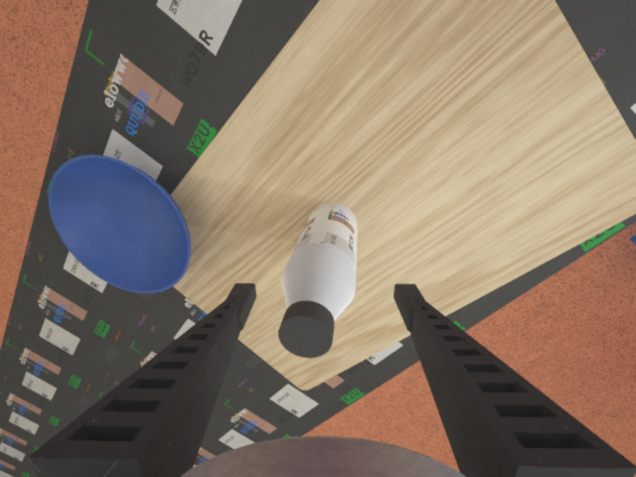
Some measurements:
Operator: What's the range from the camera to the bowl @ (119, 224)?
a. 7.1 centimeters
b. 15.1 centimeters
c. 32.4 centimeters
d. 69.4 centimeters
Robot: c
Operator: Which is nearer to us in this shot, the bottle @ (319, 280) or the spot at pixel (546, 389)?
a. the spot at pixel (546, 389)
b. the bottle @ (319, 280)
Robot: b
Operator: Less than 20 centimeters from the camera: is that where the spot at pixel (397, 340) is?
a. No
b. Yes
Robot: a
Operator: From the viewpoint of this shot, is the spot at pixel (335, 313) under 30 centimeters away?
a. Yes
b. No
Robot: a
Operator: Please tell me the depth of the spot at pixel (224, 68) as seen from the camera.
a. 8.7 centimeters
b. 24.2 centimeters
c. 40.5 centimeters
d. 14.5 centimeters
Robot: b
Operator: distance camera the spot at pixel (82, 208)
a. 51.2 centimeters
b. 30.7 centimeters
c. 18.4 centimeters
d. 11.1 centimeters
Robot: b
